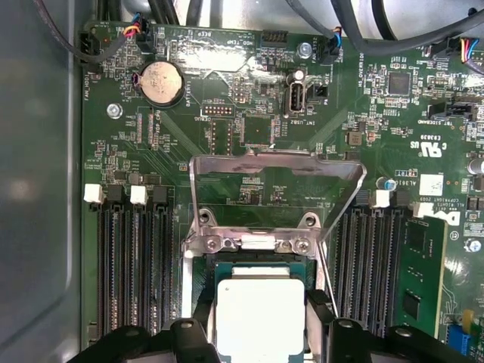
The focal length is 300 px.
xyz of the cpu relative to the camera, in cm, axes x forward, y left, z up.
[14.5, -0.9, -5.8]
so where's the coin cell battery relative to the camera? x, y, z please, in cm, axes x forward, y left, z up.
[14.5, 3.9, 5.0]
